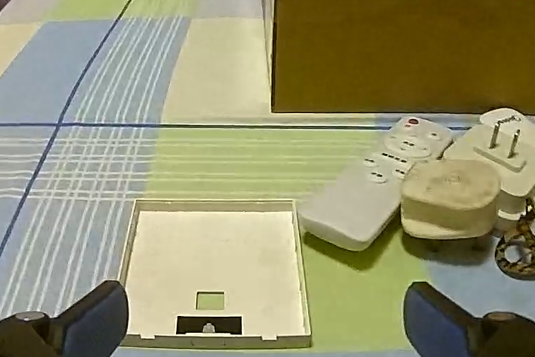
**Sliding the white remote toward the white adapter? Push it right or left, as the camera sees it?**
right

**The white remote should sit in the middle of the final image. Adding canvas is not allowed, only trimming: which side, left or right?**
left

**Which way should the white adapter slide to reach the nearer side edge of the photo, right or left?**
right

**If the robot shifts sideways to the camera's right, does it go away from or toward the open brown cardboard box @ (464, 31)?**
toward

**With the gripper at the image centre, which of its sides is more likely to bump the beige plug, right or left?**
right

